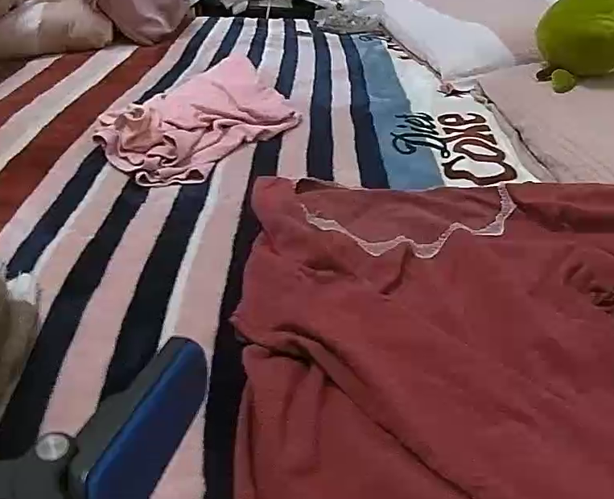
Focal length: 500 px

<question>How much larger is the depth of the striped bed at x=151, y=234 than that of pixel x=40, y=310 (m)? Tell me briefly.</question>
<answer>Something like 0.10 metres.</answer>
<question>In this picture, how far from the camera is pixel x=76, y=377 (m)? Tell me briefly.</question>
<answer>Roughly 0.30 metres.</answer>
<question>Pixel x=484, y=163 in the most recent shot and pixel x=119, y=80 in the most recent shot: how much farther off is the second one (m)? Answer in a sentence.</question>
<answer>I'd say 0.20 metres.</answer>
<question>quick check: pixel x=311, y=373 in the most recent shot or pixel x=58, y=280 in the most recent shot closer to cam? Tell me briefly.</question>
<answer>Pixel x=311, y=373 in the most recent shot, it seems.</answer>
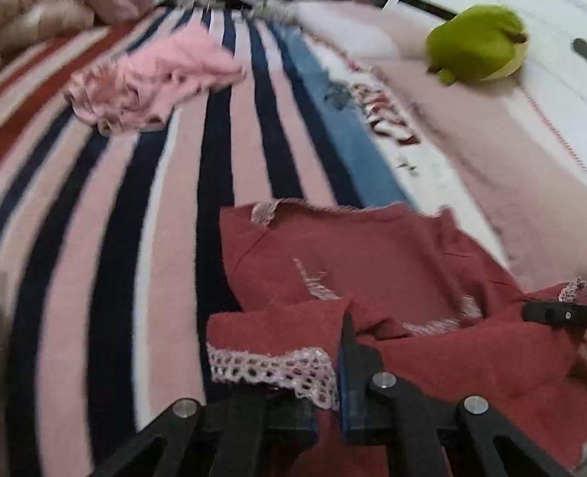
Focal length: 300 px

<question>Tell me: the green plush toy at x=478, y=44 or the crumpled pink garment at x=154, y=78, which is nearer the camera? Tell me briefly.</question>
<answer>The crumpled pink garment.</answer>
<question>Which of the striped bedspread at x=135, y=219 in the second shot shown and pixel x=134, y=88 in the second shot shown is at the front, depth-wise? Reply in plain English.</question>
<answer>Should be the striped bedspread at x=135, y=219 in the second shot shown.</answer>
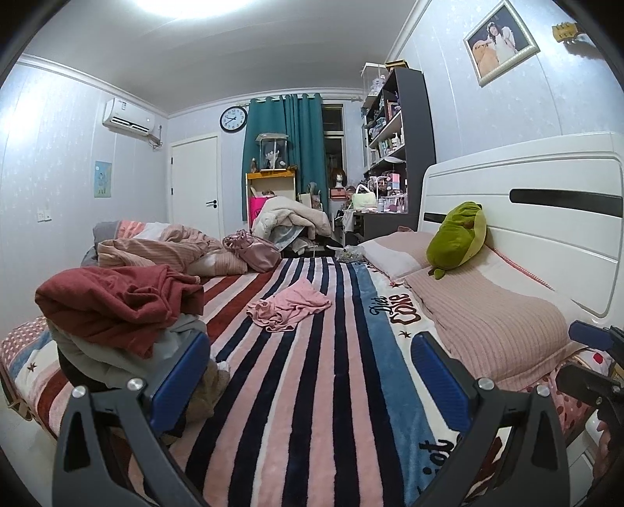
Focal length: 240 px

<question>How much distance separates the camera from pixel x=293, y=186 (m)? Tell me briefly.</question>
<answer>Roughly 2.92 metres from the viewpoint.</answer>
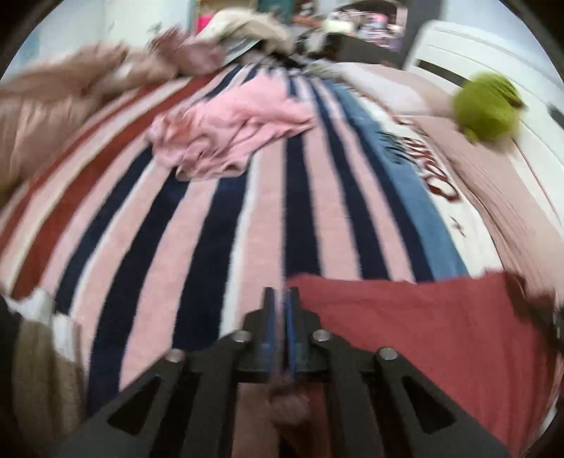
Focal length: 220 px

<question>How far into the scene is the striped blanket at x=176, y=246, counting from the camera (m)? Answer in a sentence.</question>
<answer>The striped blanket at x=176, y=246 sits about 0.17 metres away.</answer>
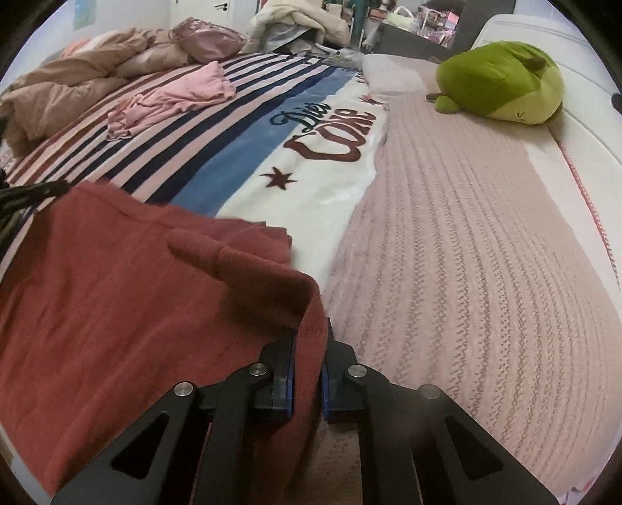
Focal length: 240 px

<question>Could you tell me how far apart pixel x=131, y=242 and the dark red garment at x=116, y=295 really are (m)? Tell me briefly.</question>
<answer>Approximately 0.05 metres.</answer>
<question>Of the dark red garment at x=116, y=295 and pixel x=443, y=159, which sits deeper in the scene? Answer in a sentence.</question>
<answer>Pixel x=443, y=159 lies farther out.</answer>
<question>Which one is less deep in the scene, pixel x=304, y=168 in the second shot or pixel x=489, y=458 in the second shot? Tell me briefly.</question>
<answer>Closer: pixel x=489, y=458 in the second shot</answer>
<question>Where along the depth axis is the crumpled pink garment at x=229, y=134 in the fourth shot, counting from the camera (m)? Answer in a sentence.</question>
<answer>The crumpled pink garment at x=229, y=134 in the fourth shot sits about 0.26 metres away.</answer>
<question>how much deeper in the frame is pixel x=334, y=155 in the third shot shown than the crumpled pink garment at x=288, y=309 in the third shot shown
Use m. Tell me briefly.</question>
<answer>About 2.32 metres further away.</answer>
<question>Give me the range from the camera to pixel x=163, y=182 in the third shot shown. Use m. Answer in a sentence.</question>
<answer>It's roughly 3.00 metres from the lens.</answer>
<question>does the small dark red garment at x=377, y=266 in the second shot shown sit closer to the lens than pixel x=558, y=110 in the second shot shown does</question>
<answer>yes</answer>
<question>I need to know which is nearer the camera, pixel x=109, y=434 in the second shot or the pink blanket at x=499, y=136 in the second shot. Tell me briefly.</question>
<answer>Going with pixel x=109, y=434 in the second shot.</answer>
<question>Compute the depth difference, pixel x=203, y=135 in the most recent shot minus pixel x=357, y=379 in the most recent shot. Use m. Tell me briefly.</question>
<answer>Just about 0.22 metres.</answer>
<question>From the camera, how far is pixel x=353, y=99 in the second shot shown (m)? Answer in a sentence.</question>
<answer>I'd estimate 0.47 metres.</answer>
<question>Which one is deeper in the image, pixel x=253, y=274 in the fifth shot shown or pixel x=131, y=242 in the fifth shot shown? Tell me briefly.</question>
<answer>Looks like pixel x=131, y=242 in the fifth shot shown.</answer>
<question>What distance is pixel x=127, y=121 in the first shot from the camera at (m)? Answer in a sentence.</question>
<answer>That's 0.54 metres.</answer>
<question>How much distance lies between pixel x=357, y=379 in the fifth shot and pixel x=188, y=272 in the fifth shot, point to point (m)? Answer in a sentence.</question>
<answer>I'd say 0.14 metres.</answer>
